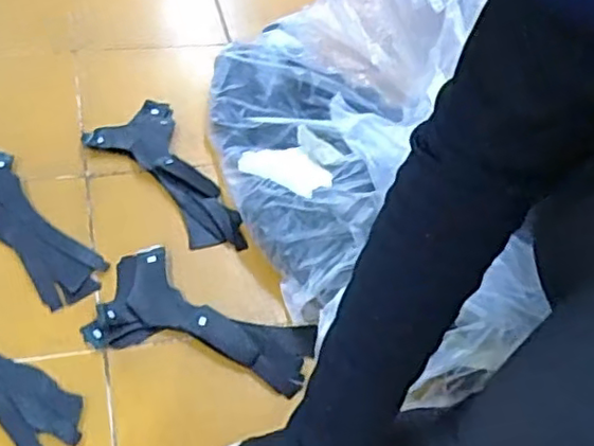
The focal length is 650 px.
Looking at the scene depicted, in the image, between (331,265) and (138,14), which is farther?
(138,14)

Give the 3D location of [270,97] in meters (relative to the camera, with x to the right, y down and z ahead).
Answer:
(-0.030, -0.139, 0.721)

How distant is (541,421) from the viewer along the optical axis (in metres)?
0.338

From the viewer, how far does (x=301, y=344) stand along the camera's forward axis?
595mm

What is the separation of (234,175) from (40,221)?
20.0 cm

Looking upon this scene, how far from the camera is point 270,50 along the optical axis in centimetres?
71.0

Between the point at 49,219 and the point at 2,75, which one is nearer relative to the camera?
the point at 49,219

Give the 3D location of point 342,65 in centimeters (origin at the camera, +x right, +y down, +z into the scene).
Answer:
(4.6, -16.7, 69.7)

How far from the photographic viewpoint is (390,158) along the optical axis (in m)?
0.605

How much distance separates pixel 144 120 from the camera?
712 millimetres

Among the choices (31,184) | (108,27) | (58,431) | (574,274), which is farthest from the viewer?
(108,27)

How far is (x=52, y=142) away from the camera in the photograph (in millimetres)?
675

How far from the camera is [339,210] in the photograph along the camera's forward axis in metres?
0.591

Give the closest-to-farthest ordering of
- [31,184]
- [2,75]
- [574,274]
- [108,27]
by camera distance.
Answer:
1. [574,274]
2. [31,184]
3. [2,75]
4. [108,27]

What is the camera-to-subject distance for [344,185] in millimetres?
607

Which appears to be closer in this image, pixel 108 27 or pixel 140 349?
pixel 140 349

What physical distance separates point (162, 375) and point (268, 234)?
16.2 centimetres

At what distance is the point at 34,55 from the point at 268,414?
0.498 meters

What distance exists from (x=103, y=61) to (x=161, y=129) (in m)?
0.133

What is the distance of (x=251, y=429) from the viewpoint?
55.2 cm

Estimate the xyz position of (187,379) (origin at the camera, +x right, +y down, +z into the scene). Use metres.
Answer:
(-0.096, 0.137, 0.563)

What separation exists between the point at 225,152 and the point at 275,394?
0.262 meters

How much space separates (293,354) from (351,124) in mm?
218
